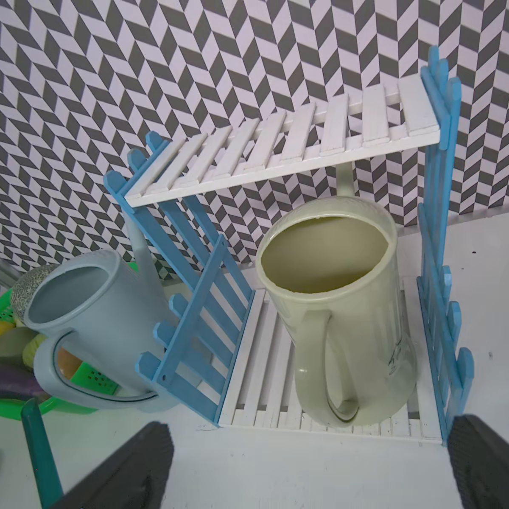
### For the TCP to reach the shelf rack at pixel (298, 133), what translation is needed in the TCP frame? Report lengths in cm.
1.0 right / 7.0 up / 19.2 forward

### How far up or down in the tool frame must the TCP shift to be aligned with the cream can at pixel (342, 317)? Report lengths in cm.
3.8 down

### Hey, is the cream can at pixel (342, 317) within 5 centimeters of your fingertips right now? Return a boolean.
False

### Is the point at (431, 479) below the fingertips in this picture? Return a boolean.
True

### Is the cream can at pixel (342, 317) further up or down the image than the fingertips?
Up

